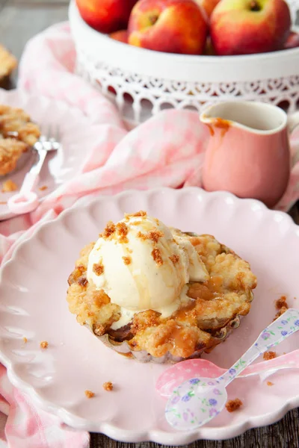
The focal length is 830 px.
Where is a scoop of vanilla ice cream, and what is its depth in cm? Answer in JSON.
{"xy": [143, 266], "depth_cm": 44.7}
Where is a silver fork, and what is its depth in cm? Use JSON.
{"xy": [34, 174], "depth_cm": 60.1}
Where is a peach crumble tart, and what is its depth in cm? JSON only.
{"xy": [158, 289], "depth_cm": 44.5}
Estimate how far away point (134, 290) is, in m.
0.45
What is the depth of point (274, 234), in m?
0.54
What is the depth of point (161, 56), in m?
0.59
